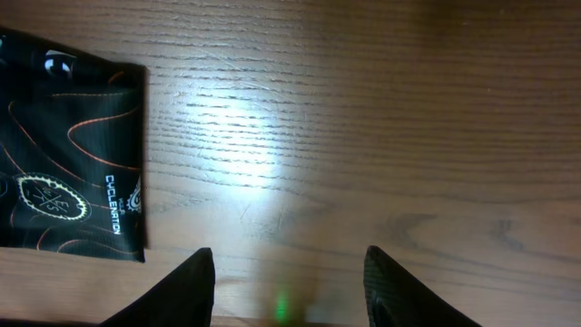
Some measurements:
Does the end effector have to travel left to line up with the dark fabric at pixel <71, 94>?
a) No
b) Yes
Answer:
b)
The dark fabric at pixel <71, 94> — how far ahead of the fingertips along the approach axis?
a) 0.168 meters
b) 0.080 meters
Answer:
b)
